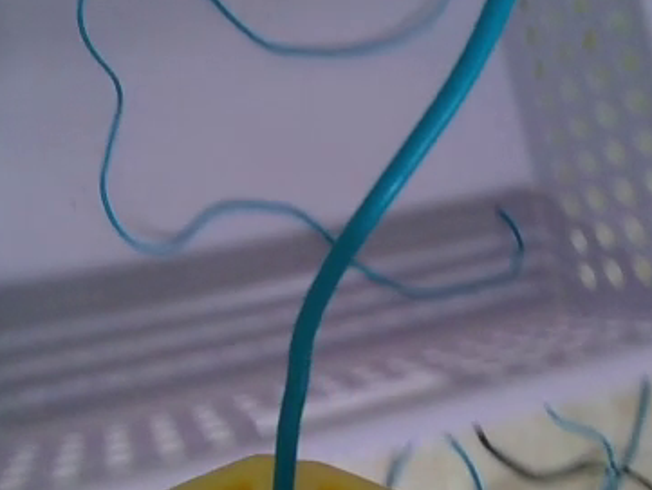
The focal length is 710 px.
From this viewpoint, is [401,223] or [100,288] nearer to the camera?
[100,288]

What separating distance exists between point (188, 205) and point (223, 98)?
0.05 m

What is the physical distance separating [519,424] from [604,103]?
134mm

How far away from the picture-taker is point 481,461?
11.73 inches

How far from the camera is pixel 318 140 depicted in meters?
0.29

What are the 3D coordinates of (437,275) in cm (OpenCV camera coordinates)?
(4.6, 1.3, 29.9)

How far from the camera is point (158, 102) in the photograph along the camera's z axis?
0.898 ft

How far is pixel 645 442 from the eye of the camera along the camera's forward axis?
12.64 inches

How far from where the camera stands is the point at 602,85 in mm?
269

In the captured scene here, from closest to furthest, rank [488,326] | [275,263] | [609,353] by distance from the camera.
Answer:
[609,353]
[275,263]
[488,326]

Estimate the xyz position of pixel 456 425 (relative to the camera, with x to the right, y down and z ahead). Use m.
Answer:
(0.037, 0.052, 0.209)

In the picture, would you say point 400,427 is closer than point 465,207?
Yes

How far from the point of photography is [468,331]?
0.977 ft

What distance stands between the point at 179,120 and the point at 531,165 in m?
0.15

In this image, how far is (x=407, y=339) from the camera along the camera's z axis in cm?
29.2

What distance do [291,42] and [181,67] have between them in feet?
0.15

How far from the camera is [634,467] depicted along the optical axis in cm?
31.8

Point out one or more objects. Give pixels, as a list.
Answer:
- blue cable (410, 156)
